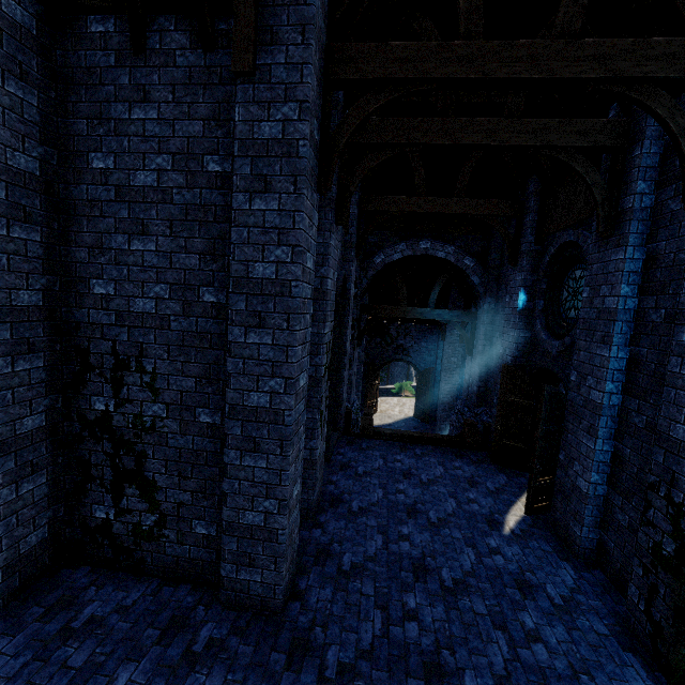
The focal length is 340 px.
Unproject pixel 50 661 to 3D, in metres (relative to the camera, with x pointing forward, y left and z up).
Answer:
(3.58, 3.05, -3.34)

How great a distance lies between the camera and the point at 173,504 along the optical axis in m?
4.62

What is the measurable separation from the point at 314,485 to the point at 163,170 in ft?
17.4

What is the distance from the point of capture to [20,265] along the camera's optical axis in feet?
13.1

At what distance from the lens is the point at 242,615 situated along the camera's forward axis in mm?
4246

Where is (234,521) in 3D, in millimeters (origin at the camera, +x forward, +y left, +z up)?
(4215, 1324, -2206)

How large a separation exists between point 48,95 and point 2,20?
0.67m

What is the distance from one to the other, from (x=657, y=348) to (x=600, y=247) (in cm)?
191

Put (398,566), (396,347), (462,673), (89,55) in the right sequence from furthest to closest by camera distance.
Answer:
(396,347) > (398,566) > (89,55) > (462,673)

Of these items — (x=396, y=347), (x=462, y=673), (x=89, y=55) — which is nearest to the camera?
(x=462, y=673)

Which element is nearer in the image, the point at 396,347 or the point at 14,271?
the point at 14,271

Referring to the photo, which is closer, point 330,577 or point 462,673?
point 462,673

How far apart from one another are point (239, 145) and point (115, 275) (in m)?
2.30

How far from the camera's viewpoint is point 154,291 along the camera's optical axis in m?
4.34

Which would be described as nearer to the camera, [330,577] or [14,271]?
[14,271]

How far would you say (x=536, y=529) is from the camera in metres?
6.41

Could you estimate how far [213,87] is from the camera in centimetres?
400

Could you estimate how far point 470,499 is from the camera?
7281 millimetres

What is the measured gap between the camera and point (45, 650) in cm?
369

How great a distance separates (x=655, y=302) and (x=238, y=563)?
6.61 meters

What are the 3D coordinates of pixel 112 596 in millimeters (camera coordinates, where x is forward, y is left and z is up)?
(4387, 2940, -3256)

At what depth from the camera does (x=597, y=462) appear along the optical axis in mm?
5445

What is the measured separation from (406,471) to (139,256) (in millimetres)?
7118
